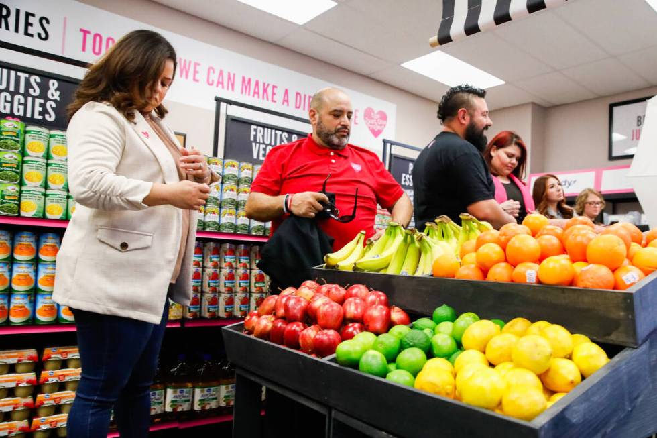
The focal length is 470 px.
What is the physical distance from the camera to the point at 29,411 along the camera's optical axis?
2367 mm

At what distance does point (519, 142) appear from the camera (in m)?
3.16

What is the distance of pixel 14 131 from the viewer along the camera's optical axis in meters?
2.26

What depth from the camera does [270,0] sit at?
14.9ft

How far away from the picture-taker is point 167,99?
4719 mm

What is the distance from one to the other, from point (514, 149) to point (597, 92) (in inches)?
174

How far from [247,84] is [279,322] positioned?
4.35 m

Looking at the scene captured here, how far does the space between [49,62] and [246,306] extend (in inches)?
115

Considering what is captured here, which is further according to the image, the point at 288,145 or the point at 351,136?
the point at 351,136

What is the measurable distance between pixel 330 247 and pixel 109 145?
3.71ft

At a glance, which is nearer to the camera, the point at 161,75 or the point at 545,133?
the point at 161,75

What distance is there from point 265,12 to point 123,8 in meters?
1.36

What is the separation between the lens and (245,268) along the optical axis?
306 cm

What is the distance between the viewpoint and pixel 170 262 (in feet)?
5.34

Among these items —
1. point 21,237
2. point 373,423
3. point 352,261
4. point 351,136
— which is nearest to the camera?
point 373,423

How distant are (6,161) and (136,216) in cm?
118

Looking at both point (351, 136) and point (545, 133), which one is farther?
point (545, 133)

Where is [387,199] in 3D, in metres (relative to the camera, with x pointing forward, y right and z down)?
(2.73, 0.35, -0.11)

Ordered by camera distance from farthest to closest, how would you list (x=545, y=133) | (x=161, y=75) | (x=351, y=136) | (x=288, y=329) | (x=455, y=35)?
(x=545, y=133), (x=351, y=136), (x=455, y=35), (x=161, y=75), (x=288, y=329)

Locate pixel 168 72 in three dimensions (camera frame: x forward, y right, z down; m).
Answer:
(1.64, -0.56, -0.52)

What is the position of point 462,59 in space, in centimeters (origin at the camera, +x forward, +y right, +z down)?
(565, 162, -194)

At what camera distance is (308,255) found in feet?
7.12

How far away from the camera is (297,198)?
2197 millimetres
